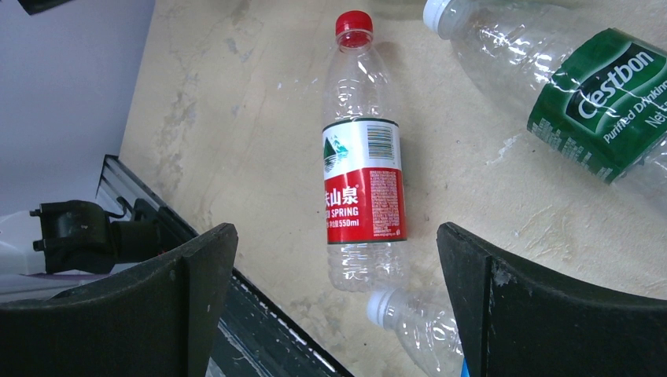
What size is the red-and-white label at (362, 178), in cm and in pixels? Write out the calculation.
Actual span ≈ 8.9 cm
Edge pixels: (358, 118), (367, 241)
Span in pixels = sqrt((367 - 358)^2 + (241 - 118)^2) = 123 px
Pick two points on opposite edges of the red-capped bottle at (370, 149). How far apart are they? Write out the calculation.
Actual span ≈ 5.9 cm
Edge pixels: (323, 153), (400, 148)
Span in pixels = sqrt((400 - 323)^2 + (153 - 148)^2) = 77 px
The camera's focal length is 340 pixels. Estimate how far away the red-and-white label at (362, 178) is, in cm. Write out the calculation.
Distance = focal length * actual span / span in pixels = 340 * 8.9 / 123 = 24.6 cm
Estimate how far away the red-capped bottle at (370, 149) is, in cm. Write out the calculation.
Distance = focal length * actual span / span in pixels = 340 * 5.9 / 77 = 26.1 cm
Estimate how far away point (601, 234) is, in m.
0.206
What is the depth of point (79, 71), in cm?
60.3
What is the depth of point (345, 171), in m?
0.248
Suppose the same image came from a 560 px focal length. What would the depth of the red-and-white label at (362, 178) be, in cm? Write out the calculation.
Distance = focal length * actual span / span in pixels = 560 * 8.9 / 123 = 40.5 cm
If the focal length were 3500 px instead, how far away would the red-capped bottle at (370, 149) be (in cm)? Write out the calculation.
Distance = focal length * actual span / span in pixels = 3500 * 5.9 / 77 = 268.2 cm
